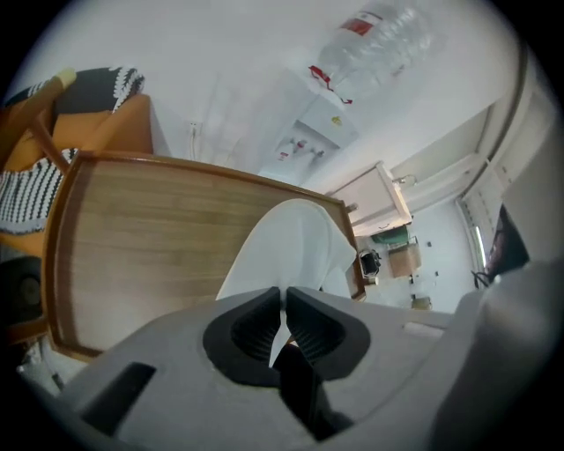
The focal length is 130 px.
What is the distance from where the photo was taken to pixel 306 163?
573 millimetres

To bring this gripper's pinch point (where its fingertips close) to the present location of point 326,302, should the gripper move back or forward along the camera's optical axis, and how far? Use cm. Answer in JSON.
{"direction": "back", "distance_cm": 3.1}

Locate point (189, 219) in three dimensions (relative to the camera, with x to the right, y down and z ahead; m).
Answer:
(-0.136, -0.005, 0.170)

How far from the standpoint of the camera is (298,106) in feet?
0.983

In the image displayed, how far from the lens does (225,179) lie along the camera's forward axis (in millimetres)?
219

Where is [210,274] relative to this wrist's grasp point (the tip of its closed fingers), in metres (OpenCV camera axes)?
(-0.109, 0.018, 0.056)

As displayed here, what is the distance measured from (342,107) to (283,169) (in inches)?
14.08

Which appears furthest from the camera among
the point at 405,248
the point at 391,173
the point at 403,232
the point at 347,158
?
the point at 405,248

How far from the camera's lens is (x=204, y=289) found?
0.509 feet

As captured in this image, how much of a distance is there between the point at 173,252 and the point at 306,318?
17.7cm

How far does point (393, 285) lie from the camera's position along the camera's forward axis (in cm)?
237.5

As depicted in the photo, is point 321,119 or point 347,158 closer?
point 321,119

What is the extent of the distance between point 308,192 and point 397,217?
3.414 feet

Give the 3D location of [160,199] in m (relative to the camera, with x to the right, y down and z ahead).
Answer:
(-0.177, -0.034, 0.152)

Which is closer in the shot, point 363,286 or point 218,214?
point 218,214

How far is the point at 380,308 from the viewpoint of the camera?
6.2 cm

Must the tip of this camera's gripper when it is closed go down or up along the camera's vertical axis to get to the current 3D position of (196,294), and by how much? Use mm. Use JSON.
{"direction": "down", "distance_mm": 42}

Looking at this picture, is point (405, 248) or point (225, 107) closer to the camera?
point (225, 107)

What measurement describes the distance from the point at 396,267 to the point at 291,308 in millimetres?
3747

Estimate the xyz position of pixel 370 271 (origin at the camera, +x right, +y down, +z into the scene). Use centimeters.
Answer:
(129.6, 72.0, 169.1)

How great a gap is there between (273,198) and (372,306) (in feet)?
0.786

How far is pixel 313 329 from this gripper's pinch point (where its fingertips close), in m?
0.042

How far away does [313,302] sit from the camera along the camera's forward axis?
8.1cm

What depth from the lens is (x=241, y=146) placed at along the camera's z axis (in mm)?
640

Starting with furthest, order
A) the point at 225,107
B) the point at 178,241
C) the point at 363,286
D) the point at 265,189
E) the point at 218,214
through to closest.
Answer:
the point at 225,107, the point at 363,286, the point at 265,189, the point at 218,214, the point at 178,241

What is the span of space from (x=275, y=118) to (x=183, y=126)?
0.512 metres

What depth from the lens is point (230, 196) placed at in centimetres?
21.7
